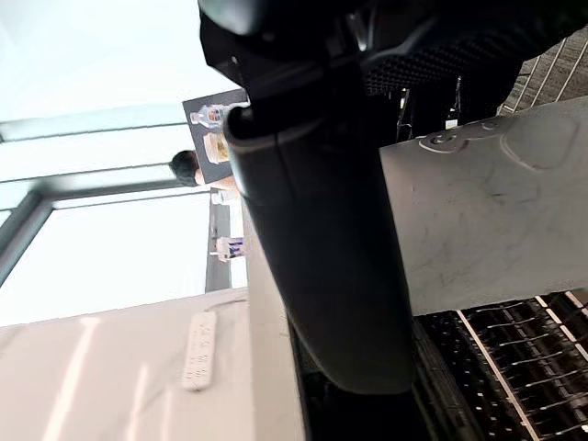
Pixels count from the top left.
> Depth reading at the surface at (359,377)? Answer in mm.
77 millimeters.
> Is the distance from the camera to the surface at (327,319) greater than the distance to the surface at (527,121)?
Nope.
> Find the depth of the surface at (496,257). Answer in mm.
92 millimeters.
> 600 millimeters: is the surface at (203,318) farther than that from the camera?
Yep.
